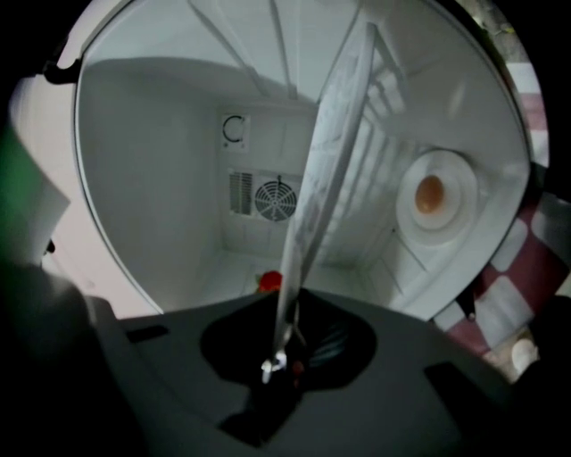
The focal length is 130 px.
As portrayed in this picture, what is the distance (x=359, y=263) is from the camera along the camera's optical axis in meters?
0.332

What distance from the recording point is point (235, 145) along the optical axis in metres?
0.206

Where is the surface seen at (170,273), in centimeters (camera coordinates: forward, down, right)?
(16.5, 7.5, -18.6)

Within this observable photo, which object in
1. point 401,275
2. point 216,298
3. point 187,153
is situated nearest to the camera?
point 187,153

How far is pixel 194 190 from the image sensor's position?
0.196 metres

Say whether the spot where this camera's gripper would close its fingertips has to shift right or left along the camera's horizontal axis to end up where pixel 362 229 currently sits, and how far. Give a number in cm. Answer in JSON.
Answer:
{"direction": "right", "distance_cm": 17.7}

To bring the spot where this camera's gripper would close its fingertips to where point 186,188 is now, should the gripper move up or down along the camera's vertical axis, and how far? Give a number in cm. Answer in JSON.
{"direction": "up", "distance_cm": 11.1}

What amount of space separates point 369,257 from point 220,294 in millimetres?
357

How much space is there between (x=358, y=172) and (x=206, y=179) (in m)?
0.280

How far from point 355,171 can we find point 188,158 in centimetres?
27.8

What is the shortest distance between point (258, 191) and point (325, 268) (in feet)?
0.867

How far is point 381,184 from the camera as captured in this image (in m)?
0.228

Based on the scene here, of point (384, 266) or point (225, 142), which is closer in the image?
point (225, 142)

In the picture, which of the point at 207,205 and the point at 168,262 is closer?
the point at 168,262

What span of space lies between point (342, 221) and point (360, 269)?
16.0cm

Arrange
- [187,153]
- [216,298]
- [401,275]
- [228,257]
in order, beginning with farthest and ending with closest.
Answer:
[228,257]
[216,298]
[401,275]
[187,153]

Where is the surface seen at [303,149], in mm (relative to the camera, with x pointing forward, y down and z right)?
(208, -131, 26)

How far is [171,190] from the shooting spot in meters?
0.145

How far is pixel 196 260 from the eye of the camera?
0.771ft

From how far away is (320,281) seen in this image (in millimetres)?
319

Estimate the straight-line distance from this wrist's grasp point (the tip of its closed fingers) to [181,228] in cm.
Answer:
18.8

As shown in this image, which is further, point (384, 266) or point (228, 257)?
point (228, 257)

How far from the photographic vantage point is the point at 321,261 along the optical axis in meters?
0.344

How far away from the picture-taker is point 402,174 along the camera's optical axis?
0.680 ft

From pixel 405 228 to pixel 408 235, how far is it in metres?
0.013

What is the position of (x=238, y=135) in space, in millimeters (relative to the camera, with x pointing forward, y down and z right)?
(197, -157, -86)

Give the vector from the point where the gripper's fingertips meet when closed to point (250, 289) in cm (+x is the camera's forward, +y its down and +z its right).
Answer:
(16.4, 8.5, -7.7)
